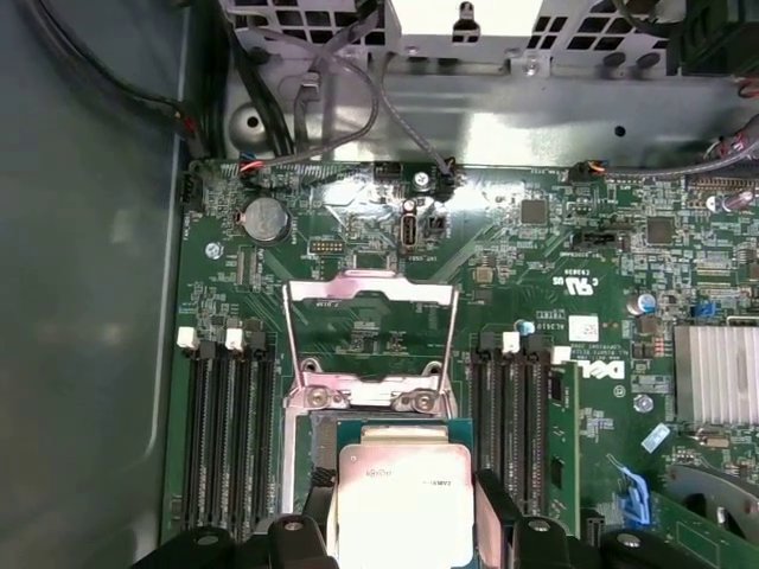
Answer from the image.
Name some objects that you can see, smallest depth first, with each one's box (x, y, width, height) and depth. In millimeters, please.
- blue plastic latch: [618, 466, 33, 62]; 191 mm
- gray cable: [612, 0, 66, 39]; 191 mm
- silver heat sink: [674, 326, 85, 100]; 198 mm
- black memory slot: [525, 353, 25, 161]; 201 mm
- black memory slot: [471, 350, 20, 121]; 202 mm
- black memory slot: [504, 354, 25, 157]; 202 mm
- metal CPU socket bracket: [281, 270, 178, 242]; 202 mm
- black memory slot: [181, 358, 25, 172]; 204 mm
- black memory slot: [489, 351, 17, 130]; 205 mm
- black memory slot: [229, 354, 22, 188]; 205 mm
- black memory slot: [204, 354, 25, 171]; 206 mm
- black memory slot: [198, 360, 18, 165]; 206 mm
- black memory slot: [251, 350, 23, 173]; 207 mm
- green motherboard: [162, 162, 597, 405]; 212 mm
- gray cable: [605, 138, 154, 40]; 212 mm
- gray cable: [293, 9, 87, 142]; 218 mm
- gray cable: [377, 55, 74, 120]; 222 mm
- gray cable: [251, 27, 129, 140]; 233 mm

